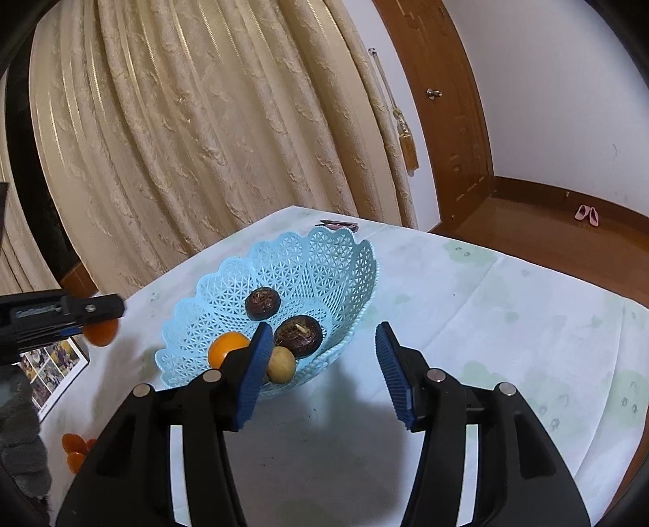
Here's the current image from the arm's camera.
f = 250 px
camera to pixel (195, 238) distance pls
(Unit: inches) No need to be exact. Roughly 25 inches from the viewpoint.
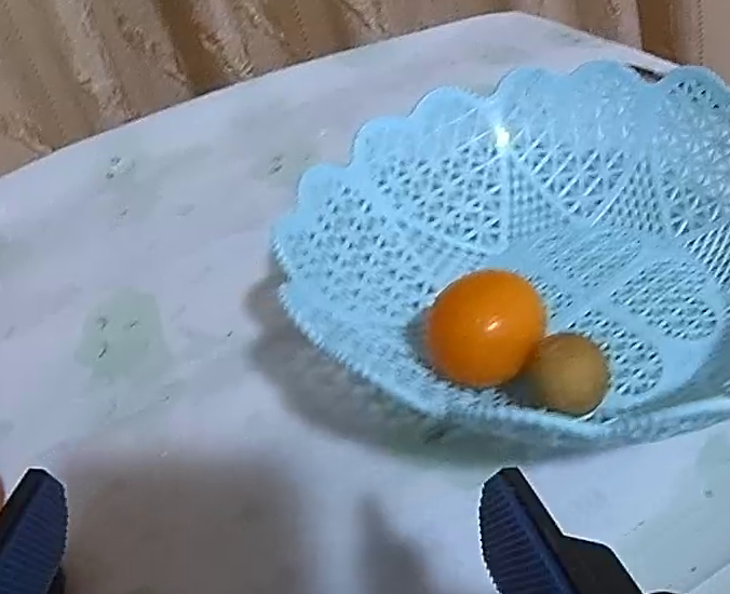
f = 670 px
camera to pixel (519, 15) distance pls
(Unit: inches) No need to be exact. Roughly 22 inches from the viewpoint.
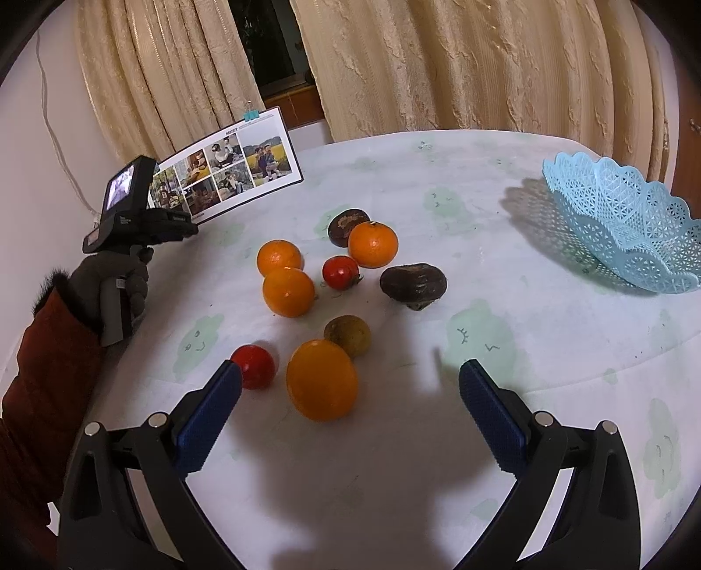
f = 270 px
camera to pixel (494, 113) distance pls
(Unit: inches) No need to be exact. Roughly 21 inches from the viewpoint.
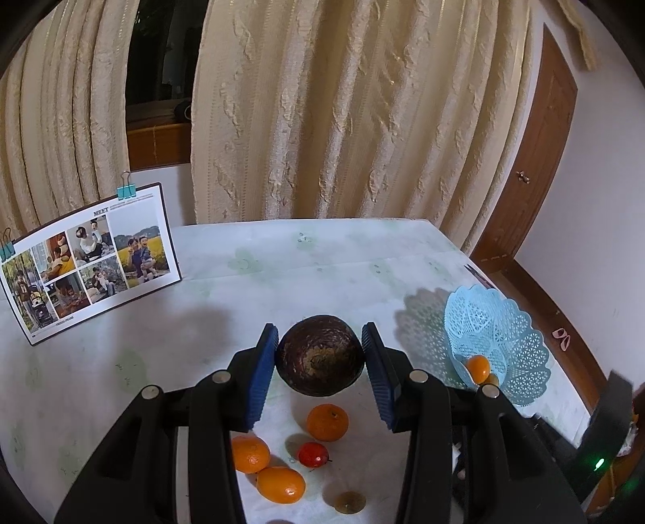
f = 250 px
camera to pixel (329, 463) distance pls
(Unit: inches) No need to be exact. Roughly 7 inches from the viewpoint.
